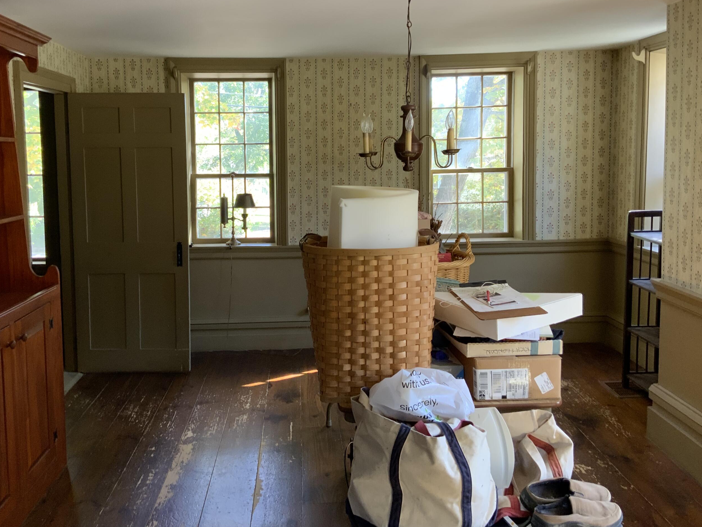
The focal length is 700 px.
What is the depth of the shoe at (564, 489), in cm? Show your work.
Opposite edges: (519, 499), (605, 487)
Physical size across the line of sight ≈ 27.5 cm
Size in pixels = √((605 − 519)² + (499 − 487)²) = 87 px
Distance = focal length × physical size ÷ size in pixels = 700 × 27.5 ÷ 87 = 221.3 cm
